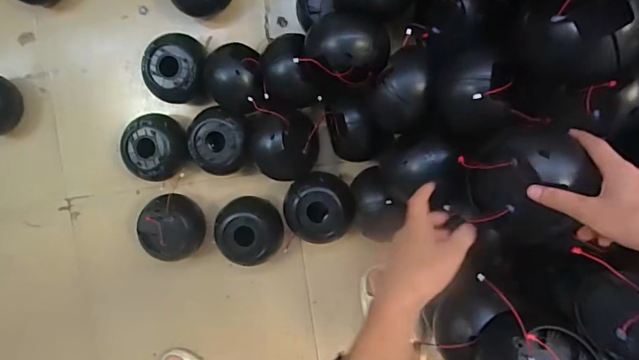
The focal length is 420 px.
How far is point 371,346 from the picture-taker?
13.82 inches

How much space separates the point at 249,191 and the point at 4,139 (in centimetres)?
53.6

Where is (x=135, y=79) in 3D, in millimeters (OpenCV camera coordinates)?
(-383, -208, 839)

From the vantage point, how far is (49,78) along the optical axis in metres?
0.817

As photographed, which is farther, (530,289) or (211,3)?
(211,3)

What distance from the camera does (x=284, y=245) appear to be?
0.837 meters

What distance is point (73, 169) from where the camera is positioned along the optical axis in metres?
0.883

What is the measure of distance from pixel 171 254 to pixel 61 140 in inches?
14.11

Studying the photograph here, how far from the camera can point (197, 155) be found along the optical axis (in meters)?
0.769

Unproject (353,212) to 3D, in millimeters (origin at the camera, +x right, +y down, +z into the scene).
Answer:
(57, 58, 773)

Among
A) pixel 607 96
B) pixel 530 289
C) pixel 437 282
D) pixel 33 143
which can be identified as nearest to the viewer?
pixel 437 282

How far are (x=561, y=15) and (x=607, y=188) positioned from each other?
0.195 meters

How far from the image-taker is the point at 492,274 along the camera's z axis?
66.2 cm

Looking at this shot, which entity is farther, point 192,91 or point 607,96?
point 192,91

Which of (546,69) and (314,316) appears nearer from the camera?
(546,69)

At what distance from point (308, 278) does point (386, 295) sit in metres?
0.491

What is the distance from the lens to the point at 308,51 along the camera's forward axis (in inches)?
25.36

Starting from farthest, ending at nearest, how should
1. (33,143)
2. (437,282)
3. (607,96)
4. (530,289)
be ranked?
(33,143) > (530,289) > (607,96) > (437,282)

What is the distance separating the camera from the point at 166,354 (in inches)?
35.17

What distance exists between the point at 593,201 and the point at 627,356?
18.9 cm

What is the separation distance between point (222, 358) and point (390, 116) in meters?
0.635

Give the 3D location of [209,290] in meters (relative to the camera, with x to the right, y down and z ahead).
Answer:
(-0.233, 0.232, 0.890)

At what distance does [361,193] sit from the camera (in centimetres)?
76.1
